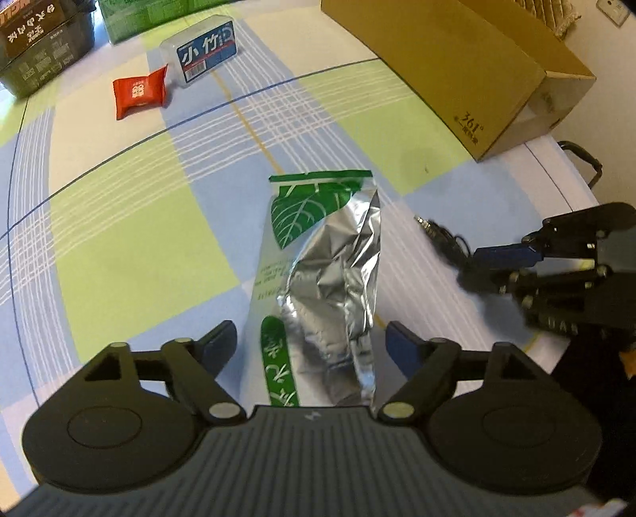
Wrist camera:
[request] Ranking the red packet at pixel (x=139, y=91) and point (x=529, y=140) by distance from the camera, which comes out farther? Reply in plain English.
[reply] Point (x=529, y=140) is further.
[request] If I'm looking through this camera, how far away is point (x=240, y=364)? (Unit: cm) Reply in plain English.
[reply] Looks like 17.3cm.
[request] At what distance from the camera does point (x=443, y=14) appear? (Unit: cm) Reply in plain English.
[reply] About 18.0cm from the camera.
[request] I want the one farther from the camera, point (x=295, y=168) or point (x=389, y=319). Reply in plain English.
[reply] That would be point (x=295, y=168).
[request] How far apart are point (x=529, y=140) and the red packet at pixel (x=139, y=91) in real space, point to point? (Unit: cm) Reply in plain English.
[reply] Estimated: 43.4cm.
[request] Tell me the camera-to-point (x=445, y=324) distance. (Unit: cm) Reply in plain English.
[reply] Approximately 19.4cm.
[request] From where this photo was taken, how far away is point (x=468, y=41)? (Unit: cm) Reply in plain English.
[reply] Point (x=468, y=41) sits about 17.8cm away.
